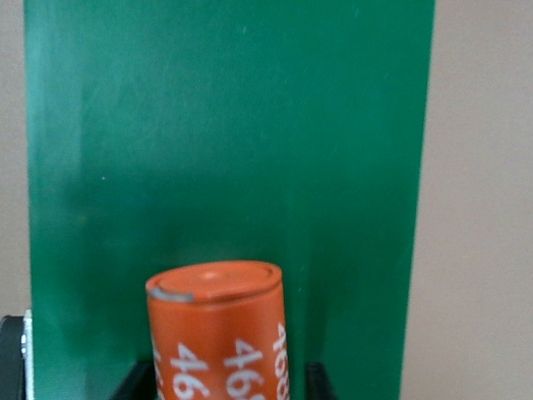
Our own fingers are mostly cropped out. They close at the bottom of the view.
(1) From where this photo was taken, how far away is the orange cylinder? In inches, please. Roughly is fine. Tell me briefly.
Solution: 4 in from the camera.
(2) From what the wrist cam shows, up or down to be dead-on the orange cylinder? Tell me briefly.
Solution: Direction: up.
